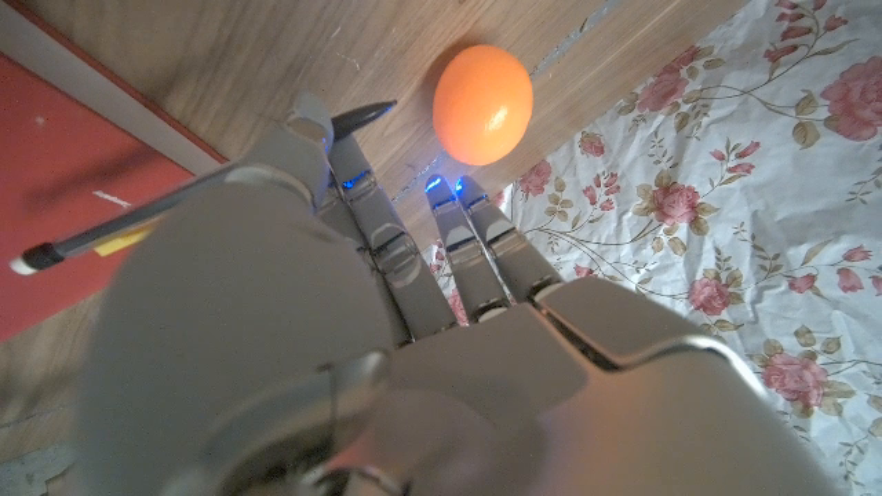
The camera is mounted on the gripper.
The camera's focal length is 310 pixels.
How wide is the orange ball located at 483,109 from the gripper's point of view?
about 6.8 cm

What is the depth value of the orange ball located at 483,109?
about 20.7 cm

